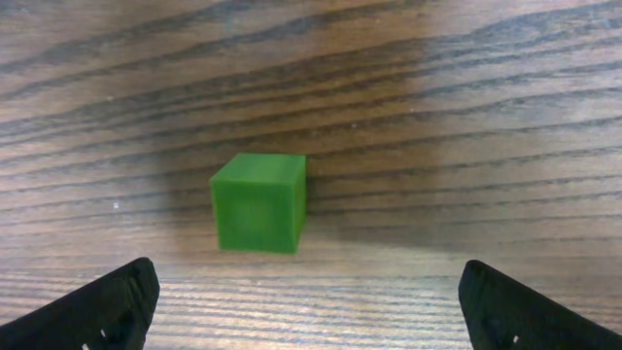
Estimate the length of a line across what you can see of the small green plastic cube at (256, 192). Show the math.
Actual size ~ 3.4 cm
Edge pixels: (255, 251), (258, 154)
Size in pixels = sqrt((258 - 255)**2 + (251 - 154)**2) = 97 px
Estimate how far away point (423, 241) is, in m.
0.124
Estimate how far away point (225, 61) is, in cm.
10.7
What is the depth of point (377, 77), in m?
0.104
